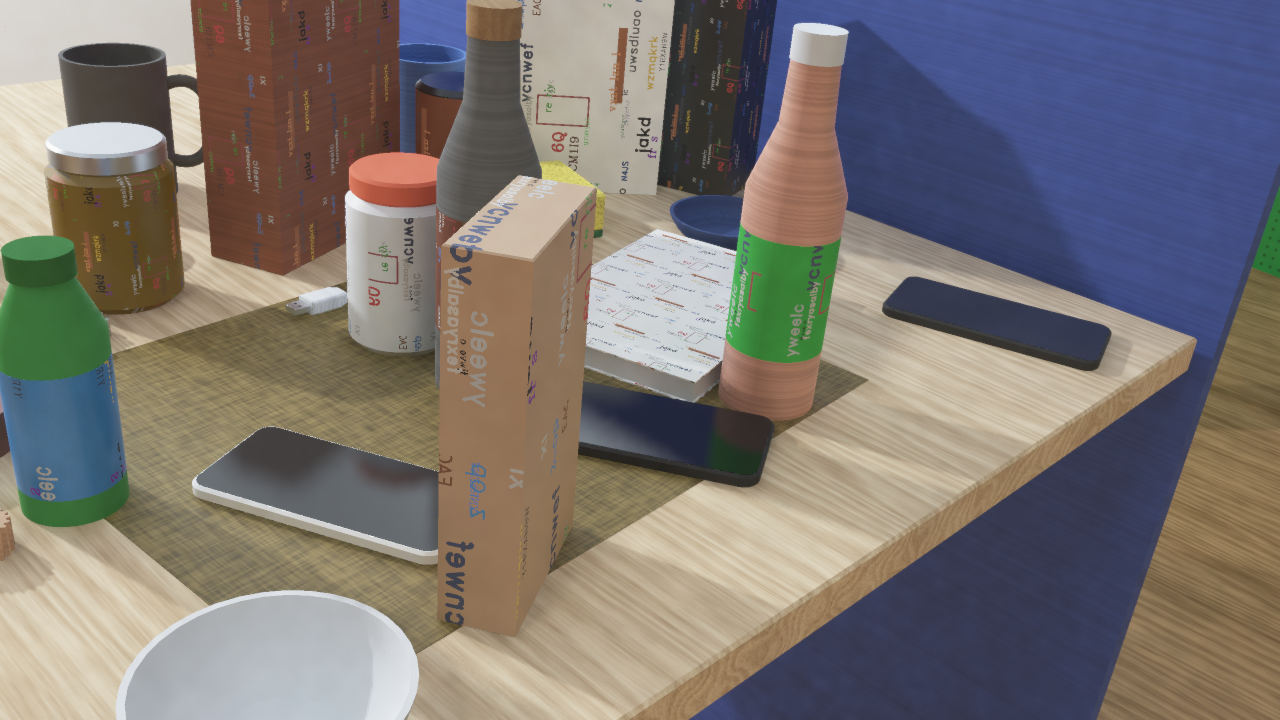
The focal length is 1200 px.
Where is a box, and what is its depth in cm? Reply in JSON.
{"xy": [510, 397], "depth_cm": 48.5}
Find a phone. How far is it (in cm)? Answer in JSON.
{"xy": [673, 435], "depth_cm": 69.5}
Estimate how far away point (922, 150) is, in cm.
105.1
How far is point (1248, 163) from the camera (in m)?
0.866
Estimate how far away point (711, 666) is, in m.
0.540
